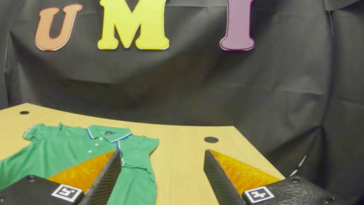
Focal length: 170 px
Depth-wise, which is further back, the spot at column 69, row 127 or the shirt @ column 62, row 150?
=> the spot at column 69, row 127
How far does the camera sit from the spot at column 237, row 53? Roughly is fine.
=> approximately 637 millimetres
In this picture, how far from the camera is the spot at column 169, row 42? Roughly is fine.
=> approximately 645 millimetres
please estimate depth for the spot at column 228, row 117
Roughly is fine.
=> approximately 739 millimetres
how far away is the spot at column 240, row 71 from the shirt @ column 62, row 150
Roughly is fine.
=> approximately 717 millimetres
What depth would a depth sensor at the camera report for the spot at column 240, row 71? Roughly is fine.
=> approximately 662 millimetres
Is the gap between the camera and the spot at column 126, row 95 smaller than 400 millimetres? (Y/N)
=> N
